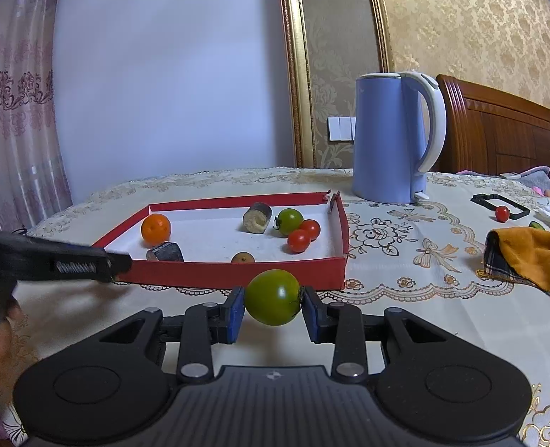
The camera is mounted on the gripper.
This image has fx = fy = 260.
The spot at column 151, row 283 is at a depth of twenty-six centimetres.
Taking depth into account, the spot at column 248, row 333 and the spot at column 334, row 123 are ninety-one centimetres apart.
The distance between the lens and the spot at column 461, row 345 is six centimetres.
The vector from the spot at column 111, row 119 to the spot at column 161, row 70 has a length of thirty-four centimetres.
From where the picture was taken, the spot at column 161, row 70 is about ninety-five centimetres away.
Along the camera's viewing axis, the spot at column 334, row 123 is ninety-four centimetres out.
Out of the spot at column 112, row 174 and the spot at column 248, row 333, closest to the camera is the spot at column 248, row 333.
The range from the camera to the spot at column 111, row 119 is one hundred two centimetres.
